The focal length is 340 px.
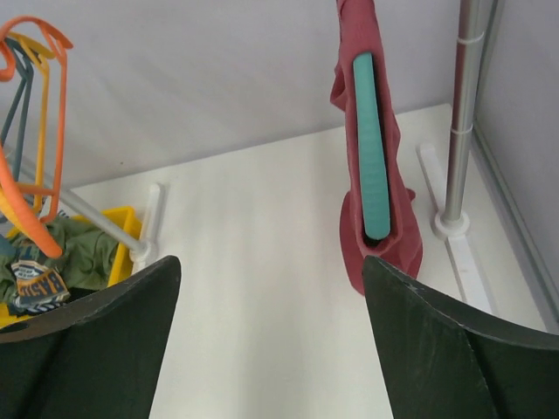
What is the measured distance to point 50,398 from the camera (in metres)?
0.064

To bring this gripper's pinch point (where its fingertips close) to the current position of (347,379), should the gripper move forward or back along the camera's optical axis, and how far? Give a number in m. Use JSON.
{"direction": "forward", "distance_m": 0.376}

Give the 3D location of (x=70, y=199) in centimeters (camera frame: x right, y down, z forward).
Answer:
(-35.0, -2.2, 56.8)

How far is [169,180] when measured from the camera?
0.874m

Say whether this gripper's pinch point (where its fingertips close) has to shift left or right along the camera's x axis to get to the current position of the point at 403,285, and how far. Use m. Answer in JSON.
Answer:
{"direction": "right", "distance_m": 0.042}

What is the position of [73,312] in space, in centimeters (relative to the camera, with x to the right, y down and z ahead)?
(-5.0, 2.4, 8.2)

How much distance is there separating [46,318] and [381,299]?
10.2 cm

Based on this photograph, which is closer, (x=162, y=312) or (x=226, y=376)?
(x=162, y=312)

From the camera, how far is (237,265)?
2.254 feet

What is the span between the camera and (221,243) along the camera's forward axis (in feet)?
2.384

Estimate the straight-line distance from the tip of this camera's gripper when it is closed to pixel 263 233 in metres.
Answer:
0.561

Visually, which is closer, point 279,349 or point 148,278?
point 148,278

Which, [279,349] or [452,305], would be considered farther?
[279,349]

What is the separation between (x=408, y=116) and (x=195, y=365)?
0.670 meters

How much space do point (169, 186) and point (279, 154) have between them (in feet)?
0.949

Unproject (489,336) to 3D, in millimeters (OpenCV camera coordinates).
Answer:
(41, 24, 65)

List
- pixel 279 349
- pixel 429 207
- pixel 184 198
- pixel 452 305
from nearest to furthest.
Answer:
1. pixel 452 305
2. pixel 279 349
3. pixel 429 207
4. pixel 184 198

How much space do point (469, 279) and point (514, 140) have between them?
10.09 inches

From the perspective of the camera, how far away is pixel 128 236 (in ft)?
2.303

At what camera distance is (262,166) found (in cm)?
80.6

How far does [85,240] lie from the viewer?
71.8cm

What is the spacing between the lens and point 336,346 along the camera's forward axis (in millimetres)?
554

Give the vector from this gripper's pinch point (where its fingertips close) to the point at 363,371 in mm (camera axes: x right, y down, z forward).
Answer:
(134, 225, 375)

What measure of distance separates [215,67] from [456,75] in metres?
0.480

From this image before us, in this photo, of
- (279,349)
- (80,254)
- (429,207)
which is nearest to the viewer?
(279,349)

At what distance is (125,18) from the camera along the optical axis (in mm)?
593

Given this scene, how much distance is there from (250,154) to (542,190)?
1.913 ft
